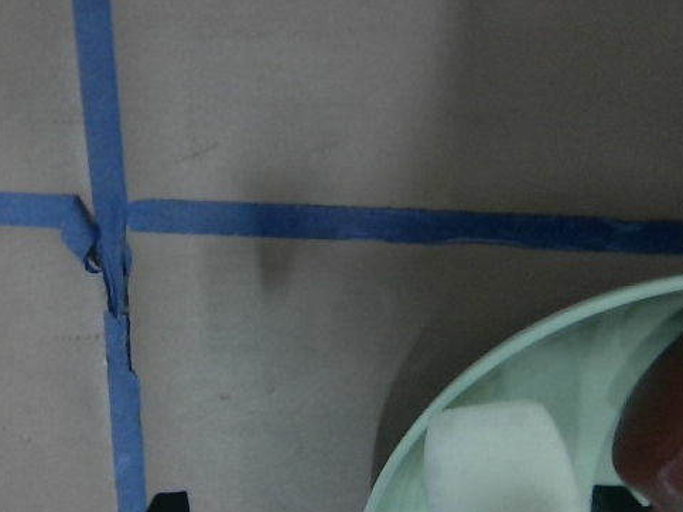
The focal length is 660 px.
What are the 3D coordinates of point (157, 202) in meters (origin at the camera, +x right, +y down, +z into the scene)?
(-0.053, -0.015, 0.190)

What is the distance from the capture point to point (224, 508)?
0.732 feet

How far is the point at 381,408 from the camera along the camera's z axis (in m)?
0.210

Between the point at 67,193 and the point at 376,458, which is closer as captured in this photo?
the point at 67,193

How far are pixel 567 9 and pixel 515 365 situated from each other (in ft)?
0.319

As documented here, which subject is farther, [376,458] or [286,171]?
[376,458]

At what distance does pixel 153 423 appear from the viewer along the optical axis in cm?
21.3

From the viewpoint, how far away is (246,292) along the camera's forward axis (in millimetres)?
196

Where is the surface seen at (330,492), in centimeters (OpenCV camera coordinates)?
(-0.4, 8.0, 22.1)

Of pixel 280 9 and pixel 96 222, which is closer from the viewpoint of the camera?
pixel 280 9

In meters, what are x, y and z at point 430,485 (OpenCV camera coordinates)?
(0.025, 0.064, 0.181)

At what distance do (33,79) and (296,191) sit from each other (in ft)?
0.251

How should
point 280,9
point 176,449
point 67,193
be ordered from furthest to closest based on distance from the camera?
point 176,449, point 67,193, point 280,9

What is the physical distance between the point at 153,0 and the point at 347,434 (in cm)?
13.9

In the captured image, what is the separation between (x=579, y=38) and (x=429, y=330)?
91 millimetres

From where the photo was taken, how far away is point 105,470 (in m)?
0.223

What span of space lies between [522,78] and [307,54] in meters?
0.056

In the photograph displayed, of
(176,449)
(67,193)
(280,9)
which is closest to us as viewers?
(280,9)

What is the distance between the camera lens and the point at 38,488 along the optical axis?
0.226 m

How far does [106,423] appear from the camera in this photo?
217 millimetres

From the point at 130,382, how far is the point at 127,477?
0.037 metres

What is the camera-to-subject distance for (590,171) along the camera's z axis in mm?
181

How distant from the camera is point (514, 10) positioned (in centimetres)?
16.8
